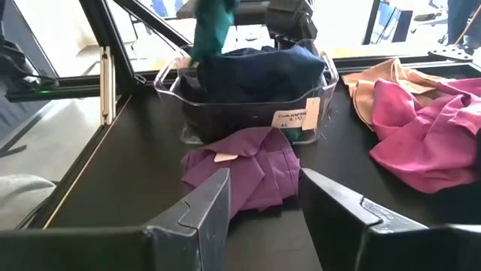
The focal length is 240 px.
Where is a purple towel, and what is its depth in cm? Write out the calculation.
Pixel: (264, 168)
Edges: (227, 137), (257, 209)
Span in the image = √((257 - 227)² + (209 - 137)²) = 78 px
Real span ≈ 9.9 cm
Distance from the camera = focal length × real span / span in the image = 240 × 9.9 / 78 = 30.5 cm
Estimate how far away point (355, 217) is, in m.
0.063
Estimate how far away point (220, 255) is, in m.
0.085
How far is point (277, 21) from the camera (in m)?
0.457
